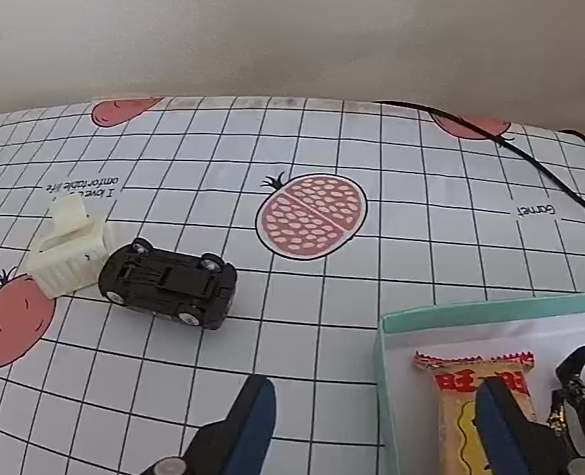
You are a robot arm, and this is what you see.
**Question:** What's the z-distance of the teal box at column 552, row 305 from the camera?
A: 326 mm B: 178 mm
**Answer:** B: 178 mm

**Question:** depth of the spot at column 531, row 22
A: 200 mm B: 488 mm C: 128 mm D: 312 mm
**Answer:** D: 312 mm

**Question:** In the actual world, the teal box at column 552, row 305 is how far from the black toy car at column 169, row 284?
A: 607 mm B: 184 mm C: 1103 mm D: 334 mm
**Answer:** B: 184 mm

